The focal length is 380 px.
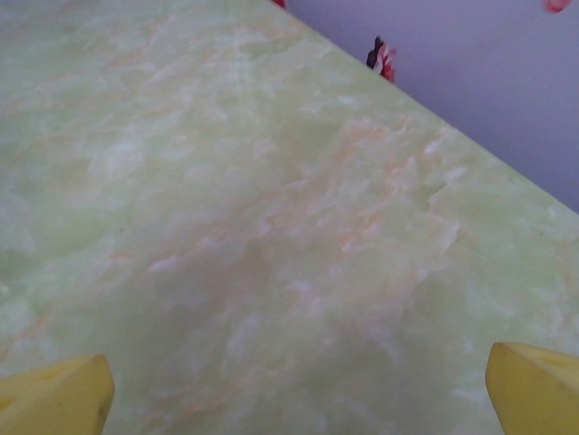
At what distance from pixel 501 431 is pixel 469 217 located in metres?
0.11

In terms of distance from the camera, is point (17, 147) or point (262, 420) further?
point (17, 147)

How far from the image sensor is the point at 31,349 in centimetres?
15.7

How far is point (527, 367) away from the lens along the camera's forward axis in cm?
7.7

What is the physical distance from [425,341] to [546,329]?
0.186 ft

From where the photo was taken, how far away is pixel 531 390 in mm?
76

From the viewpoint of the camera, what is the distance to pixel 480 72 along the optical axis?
10.23 inches

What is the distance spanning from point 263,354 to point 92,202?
0.423 feet

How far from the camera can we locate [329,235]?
0.649ft

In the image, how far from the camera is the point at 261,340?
162 millimetres

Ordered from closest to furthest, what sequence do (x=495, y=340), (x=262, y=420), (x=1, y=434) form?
(x=1, y=434)
(x=262, y=420)
(x=495, y=340)

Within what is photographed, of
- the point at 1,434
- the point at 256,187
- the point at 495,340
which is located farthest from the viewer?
the point at 256,187

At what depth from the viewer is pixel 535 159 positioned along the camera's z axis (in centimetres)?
25.2

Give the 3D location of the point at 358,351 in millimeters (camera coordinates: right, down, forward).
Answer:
(29, 57, 160)

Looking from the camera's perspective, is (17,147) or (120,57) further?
(120,57)

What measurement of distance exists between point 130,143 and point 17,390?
0.19 metres

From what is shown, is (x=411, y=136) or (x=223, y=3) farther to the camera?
(x=223, y=3)

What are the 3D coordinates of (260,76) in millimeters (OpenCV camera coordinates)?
(-22, -108, 291)

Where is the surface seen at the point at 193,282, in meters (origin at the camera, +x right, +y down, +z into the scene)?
(-0.046, 0.031, 0.179)

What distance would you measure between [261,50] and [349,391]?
271 mm

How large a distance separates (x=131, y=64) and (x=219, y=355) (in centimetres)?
24.8

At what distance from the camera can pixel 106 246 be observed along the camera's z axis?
19.1cm

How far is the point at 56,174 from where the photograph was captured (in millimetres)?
221
